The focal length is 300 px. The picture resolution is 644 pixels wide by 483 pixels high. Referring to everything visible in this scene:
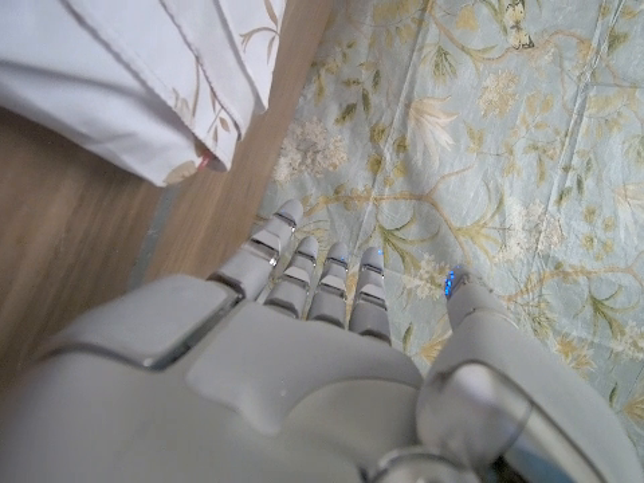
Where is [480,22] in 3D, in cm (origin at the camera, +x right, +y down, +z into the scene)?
(28.2, -35.6, 50.8)

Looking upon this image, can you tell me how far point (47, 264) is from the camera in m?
0.16

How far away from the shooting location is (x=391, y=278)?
509 mm

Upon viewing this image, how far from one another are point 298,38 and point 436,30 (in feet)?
0.85

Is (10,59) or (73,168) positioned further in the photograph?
(73,168)

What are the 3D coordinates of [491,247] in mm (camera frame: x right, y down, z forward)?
(308, 10, 507)

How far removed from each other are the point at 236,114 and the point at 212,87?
0.03m

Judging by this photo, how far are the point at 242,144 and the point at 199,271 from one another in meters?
0.14

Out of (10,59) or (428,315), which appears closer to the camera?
(10,59)

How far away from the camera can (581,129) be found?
0.52m

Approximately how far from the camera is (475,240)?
1.658 feet

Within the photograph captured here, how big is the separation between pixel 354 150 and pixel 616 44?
0.55 meters

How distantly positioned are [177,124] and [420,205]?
0.43m

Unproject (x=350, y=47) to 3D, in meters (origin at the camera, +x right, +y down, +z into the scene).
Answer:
(0.053, -0.307, 0.521)

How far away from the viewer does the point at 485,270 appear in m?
0.51

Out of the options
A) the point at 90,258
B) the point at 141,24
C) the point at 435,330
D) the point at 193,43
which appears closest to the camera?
the point at 141,24

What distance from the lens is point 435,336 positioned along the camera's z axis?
1.668ft

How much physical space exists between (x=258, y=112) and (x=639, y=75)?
746 millimetres

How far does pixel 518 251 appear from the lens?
1.680 ft

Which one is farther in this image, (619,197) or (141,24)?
(619,197)

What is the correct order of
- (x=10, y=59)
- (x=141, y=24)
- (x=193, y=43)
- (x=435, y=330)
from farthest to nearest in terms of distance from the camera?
(x=435, y=330) > (x=193, y=43) > (x=141, y=24) > (x=10, y=59)

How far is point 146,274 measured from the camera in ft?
0.80

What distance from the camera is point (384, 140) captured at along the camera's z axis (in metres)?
0.51
